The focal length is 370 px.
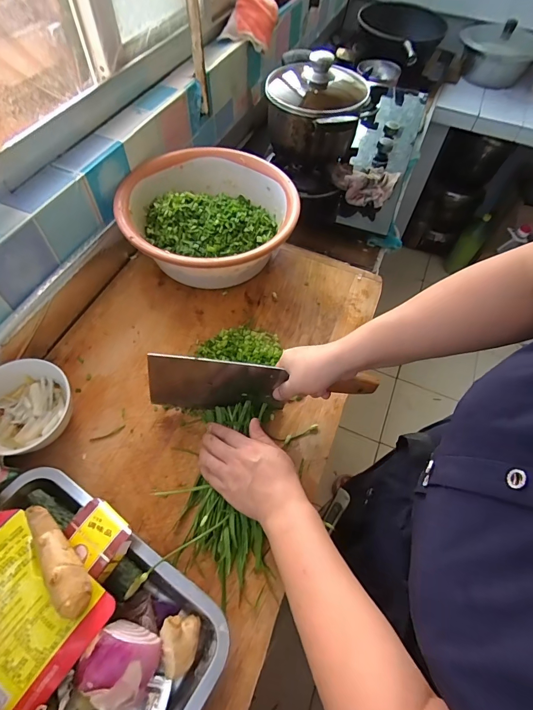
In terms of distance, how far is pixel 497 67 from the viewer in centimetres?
133.3

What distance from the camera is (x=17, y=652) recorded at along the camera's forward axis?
32.0 centimetres

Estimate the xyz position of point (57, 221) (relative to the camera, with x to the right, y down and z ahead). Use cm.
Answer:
(-30.0, -19.1, 52.3)

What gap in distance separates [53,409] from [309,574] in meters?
0.376

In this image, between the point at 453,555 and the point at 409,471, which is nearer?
the point at 453,555

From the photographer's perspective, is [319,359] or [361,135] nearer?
[319,359]

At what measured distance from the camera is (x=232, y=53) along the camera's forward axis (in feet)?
2.690

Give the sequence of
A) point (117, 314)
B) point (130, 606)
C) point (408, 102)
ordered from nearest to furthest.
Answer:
point (130, 606)
point (117, 314)
point (408, 102)

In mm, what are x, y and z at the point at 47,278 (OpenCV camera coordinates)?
(-320, -112, 534)

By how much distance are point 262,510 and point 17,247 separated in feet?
1.488

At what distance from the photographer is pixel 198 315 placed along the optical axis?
0.606 meters

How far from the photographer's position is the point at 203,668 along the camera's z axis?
353 millimetres

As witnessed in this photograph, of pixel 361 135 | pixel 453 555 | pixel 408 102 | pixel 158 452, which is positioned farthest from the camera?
pixel 361 135

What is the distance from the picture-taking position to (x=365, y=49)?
1.425 m

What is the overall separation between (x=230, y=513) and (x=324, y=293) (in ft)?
1.305

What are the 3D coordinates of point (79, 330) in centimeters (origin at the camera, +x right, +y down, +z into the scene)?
(-29.8, -3.9, 58.2)

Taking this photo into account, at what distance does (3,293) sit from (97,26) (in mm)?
427

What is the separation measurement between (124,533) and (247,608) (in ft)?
0.526

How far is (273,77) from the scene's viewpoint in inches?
30.72

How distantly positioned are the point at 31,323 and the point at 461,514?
0.565 m

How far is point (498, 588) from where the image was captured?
0.639 feet

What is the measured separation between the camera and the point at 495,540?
209mm

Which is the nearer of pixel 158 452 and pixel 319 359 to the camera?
pixel 319 359
